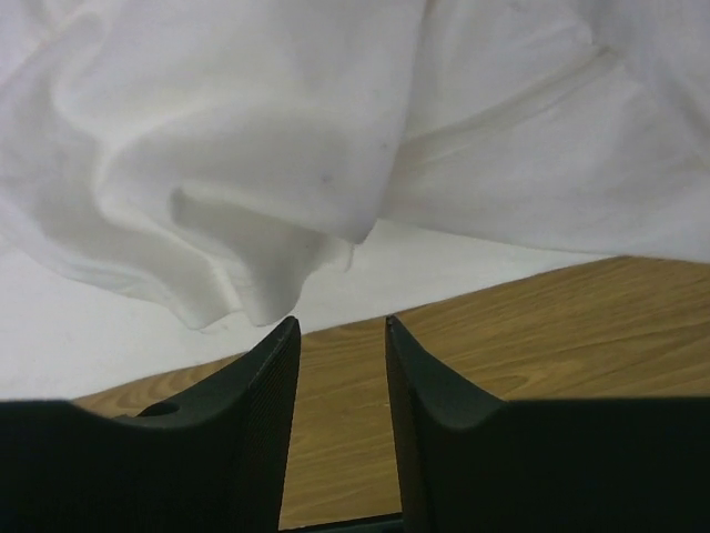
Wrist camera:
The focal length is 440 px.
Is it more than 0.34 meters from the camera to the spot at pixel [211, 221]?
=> no
